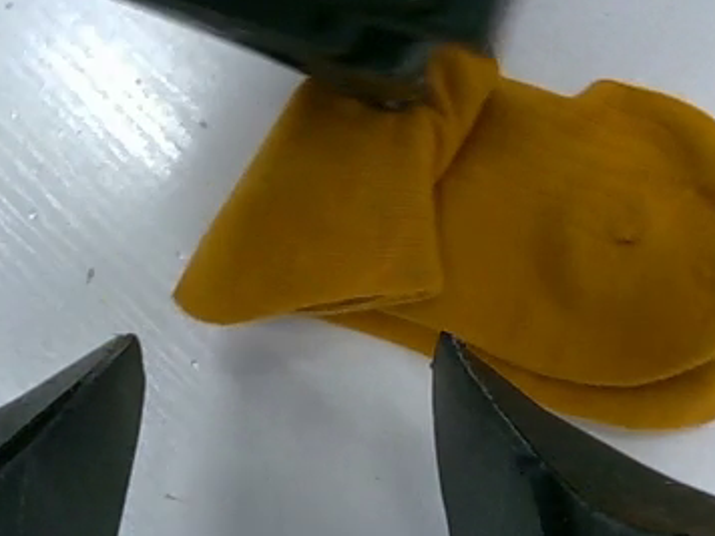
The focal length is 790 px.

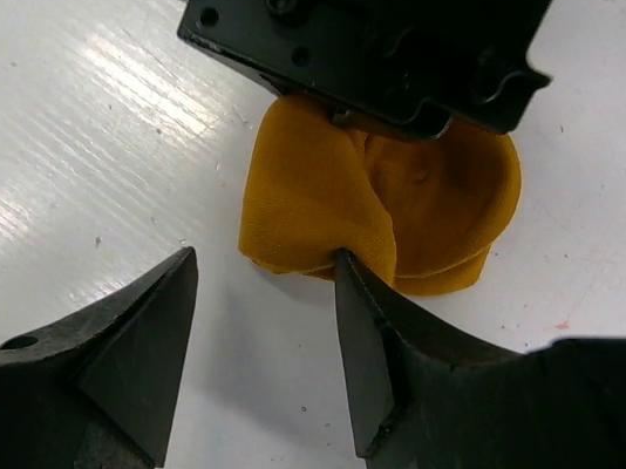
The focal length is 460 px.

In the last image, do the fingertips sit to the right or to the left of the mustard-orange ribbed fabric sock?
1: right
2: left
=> 2: left
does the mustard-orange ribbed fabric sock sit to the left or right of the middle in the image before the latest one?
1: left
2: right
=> 2: right
